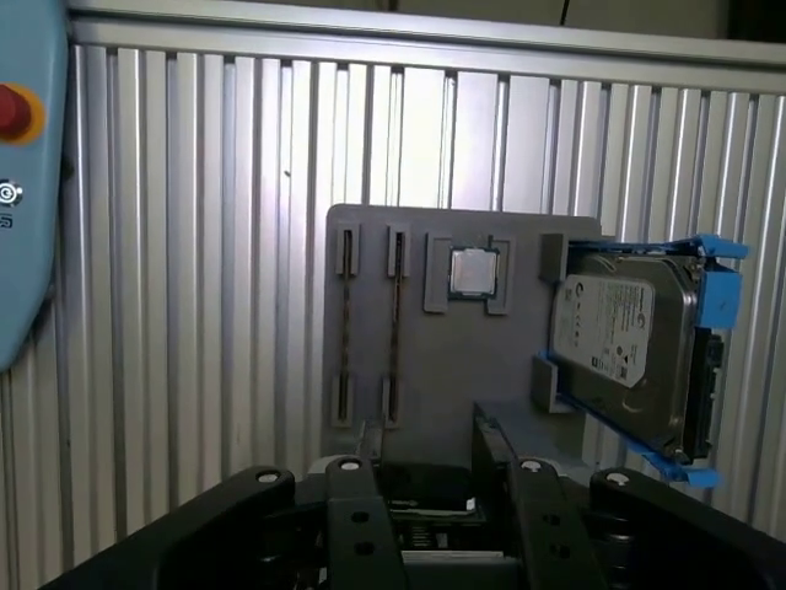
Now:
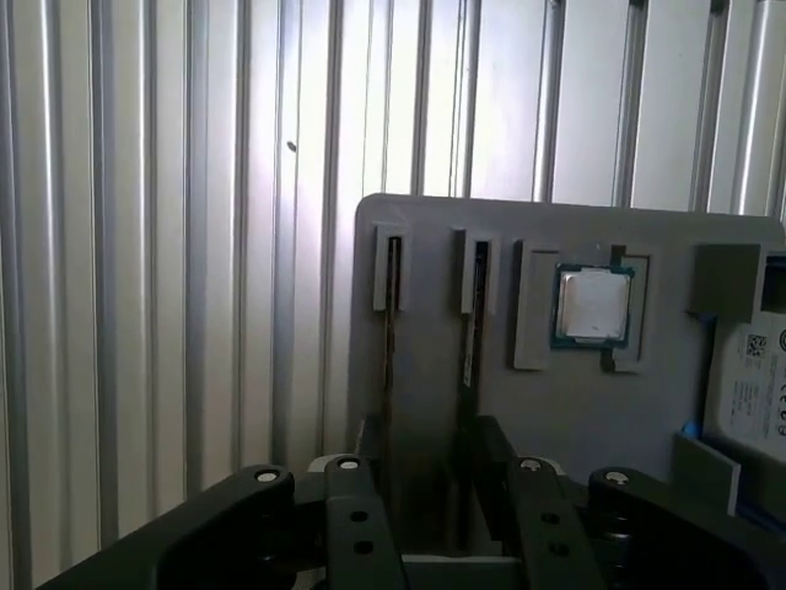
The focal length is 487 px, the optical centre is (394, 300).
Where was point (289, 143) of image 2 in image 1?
[285, 171]
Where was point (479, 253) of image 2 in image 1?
[398, 240]
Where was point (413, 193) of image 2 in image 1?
[362, 202]
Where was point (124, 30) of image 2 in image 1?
[183, 103]
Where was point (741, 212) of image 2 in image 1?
[575, 212]
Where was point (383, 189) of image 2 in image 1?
[344, 200]
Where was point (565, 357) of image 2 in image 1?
[459, 305]
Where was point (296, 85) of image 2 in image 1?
[288, 135]
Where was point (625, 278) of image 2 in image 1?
[493, 255]
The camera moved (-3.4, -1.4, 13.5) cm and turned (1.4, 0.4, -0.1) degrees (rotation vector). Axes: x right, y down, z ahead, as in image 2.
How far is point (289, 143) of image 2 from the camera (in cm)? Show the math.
In image 1: (285, 171)
Lens distortion: small
Corrected for the turn = (285, 171) rotated by (-1.4, -0.4, 0.1) degrees = (282, 183)
Parallax in y = 183 - 143 = 40 px
Pixels from centre = 183 - 300 = -117 px
Depth = (focal length * move down - pixels from centre * move ahead) / parallax = (487 * (-1.4) - (-117) * 13.5) / 40 = (-681.8 - (-1579.5)) / 40 = 897.7 / 40 = 22.4 cm
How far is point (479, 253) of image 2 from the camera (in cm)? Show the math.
In image 1: (398, 240)
Lens distortion: small
Corrected for the turn = (398, 240) rotated by (-1.4, -0.4, 0.1) degrees = (395, 252)
Parallax in x = 395 - 479 = -84 px
Pixels from centre = 395 - 394 = 1 px
Depth = (focal length * move right - pixels from centre * move ahead) / parallax = (487 * (-3.4) - 1 * 13.5) / (-84) = (-1655.8 - 13.5) / (-84) = -1669.3 / (-84) = 19.9 cm
